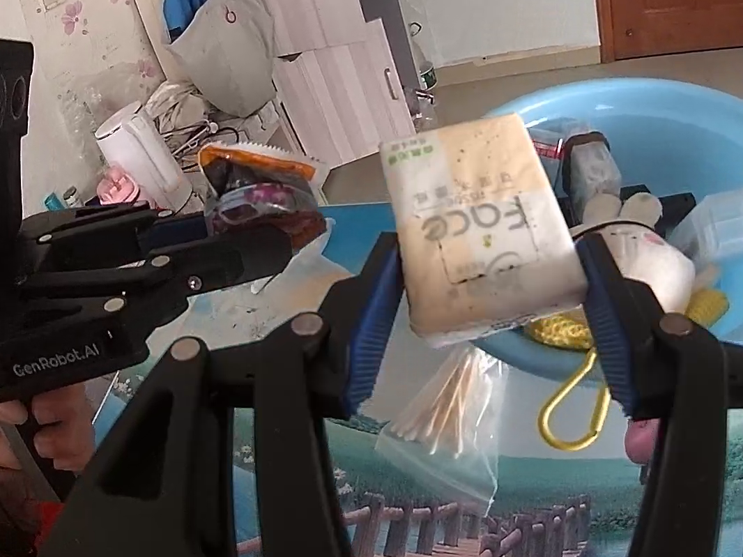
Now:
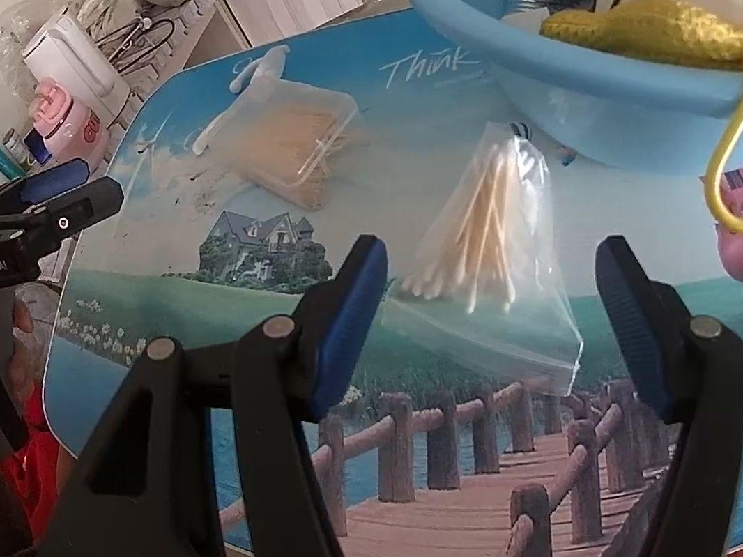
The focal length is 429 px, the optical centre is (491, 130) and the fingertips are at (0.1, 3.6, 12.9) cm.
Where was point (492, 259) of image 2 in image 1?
[452, 423]
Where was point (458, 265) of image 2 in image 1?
[429, 423]
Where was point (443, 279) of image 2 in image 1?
[418, 431]
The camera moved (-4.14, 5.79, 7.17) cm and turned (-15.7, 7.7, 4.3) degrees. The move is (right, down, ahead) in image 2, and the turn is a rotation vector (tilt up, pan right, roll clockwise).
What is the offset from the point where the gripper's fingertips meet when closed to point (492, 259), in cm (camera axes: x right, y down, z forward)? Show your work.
In image 1: (452, 423)
Lens distortion: significant, but it mostly cancels in the depth
With the camera's turn undone = (452, 423) rotated by (15.7, -7.7, -4.3) degrees = (417, 282)
Disparity in x = 417 - 492 = -75 px
Pixels from centre = 417 - 491 = -74 px
Depth = (focal length · move right - pixels from centre · move ahead) / disparity = (429 · (-4.14) - (-74) · 7.17) / (-75) = (-1776.06 - (-530.58)) / (-75) = -1245.48 / (-75) = 16.6 cm
Right of the camera ≈ 0.1 cm
Down from the camera ≈ 5.2 cm
From the fingertips = (right, down, depth) - fingertips = (0.1, 5.2, 16.6) - (0.1, 3.6, 12.9) = (0.0, 1.6, 3.7) cm
Between the fingers? no
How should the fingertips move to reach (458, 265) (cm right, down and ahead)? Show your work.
In image 1: (429, 423)
Lens distortion: too large to triangulate
Depth ≈ 16.7 cm
Right of the camera = (x - centre x) · depth / focal length = (458 - 491) · 16.7 / 429 = -1.3 cm
Down from the camera = (y - centre y) · depth / focal length = (265 - 130) · 16.7 / 429 = 5.3 cm
From the fingertips = (right, down, depth) - fingertips = (-1.3, 5.3, 16.7) - (0.1, 3.6, 12.9) = (-1.4, 1.7, 3.8) cm
Between the fingers? no
